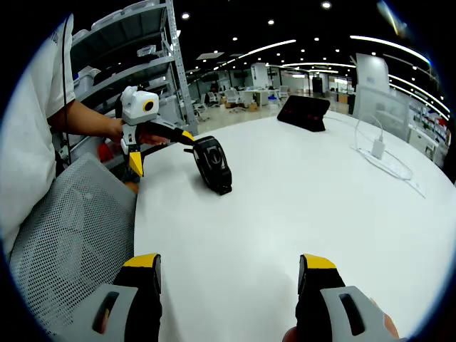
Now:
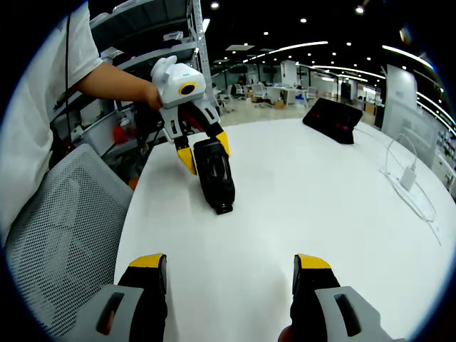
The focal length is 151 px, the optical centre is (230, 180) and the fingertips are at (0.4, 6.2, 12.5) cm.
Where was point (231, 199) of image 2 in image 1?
[229, 182]
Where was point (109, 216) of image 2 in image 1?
[116, 220]
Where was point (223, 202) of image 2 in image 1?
[223, 185]
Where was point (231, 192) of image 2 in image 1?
[229, 175]
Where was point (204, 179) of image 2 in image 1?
[206, 168]
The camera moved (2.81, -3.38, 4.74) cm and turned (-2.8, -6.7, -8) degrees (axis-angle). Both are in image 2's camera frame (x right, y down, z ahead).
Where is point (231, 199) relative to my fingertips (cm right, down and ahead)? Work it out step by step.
Match in image 1: (229, 182)
Lens distortion: small
With the camera's turn undone = (229, 182) rotated by (2.8, 6.7, 8) degrees = (247, 176)
Disparity in y = 176 − 199 = -23 px
Pixels from centre = 176 − 180 = -4 px
Depth = (focal length × move down − pixels from centre × move ahead) ÷ disparity = (151 × (-3.38) − (-4) × 4.74) ÷ (-23) = (-510.38 − (-18.96)) ÷ (-23) = -491.42 ÷ (-23) = 21.4 cm
Right of the camera = (x − centre x) × depth ÷ focal length = (231 − 230) × 21.4 ÷ 151 = 0.1 cm
Down from the camera = (y − centre y) × depth ÷ focal length = (199 − 180) × 21.4 ÷ 151 = 2.7 cm
From the fingertips = (right, down, depth) − fingertips = (0.1, 2.7, 21.4) − (0.4, 6.2, 12.5) = (-0.3, -3.5, 8.9) cm
Between the fingers? no
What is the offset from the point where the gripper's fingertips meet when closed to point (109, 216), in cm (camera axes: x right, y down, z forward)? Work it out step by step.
Match in image 1: (116, 220)
Lens distortion: too large to triangulate
Estimated depth ≈ 21.8 cm
Right of the camera ≈ -23.7 cm
Down from the camera ≈ 7.0 cm
From the fingertips = (right, down, depth) − fingertips = (-23.7, 7.0, 21.8) − (0.4, 6.2, 12.5) = (-24.1, 0.8, 9.3) cm
Between the fingers? no
